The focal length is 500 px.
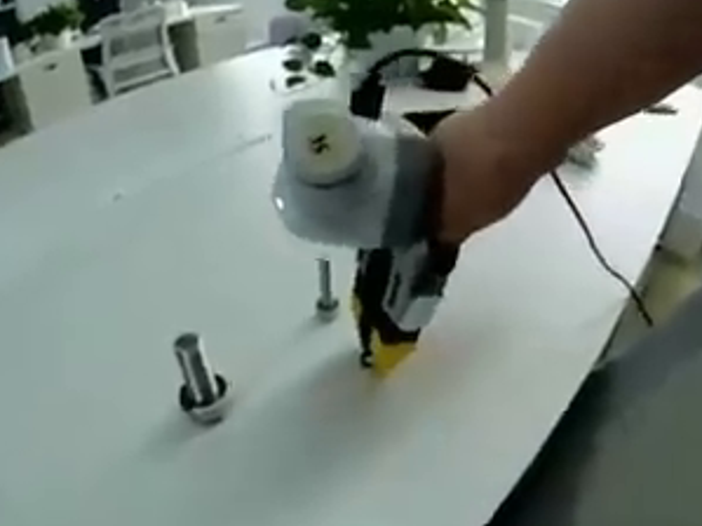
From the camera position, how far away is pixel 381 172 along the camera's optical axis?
24.3 cm

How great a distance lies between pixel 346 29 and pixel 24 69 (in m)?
2.39

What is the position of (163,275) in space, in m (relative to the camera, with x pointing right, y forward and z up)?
(-0.188, 0.478, -0.010)

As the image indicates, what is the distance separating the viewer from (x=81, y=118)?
1.02 m

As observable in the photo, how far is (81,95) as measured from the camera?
2615 millimetres

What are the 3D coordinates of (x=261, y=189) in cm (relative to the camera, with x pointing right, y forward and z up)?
(-11.2, 62.9, 9.6)

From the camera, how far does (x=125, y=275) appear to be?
0.48m

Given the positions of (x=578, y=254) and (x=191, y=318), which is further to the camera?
(x=578, y=254)

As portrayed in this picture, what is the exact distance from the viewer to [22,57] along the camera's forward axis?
8.812 ft

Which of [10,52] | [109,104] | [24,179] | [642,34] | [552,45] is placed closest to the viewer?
[642,34]

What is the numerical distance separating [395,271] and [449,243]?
40 mm

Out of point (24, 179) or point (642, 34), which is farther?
point (24, 179)

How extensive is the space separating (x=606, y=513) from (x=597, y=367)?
5.82 inches

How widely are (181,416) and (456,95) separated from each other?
2.844 feet

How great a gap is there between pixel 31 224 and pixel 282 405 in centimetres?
49.8

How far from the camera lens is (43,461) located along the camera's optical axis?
295mm

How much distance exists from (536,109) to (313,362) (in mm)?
247

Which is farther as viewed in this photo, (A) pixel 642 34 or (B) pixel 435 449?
(B) pixel 435 449

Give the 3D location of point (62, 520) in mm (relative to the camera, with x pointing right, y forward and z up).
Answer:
(-192, 258, -166)

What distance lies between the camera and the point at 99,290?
0.46 metres

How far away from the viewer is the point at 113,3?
3246mm

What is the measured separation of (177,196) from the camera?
62.3 cm

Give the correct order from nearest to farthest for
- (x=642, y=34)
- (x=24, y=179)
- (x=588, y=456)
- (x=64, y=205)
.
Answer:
1. (x=642, y=34)
2. (x=588, y=456)
3. (x=64, y=205)
4. (x=24, y=179)
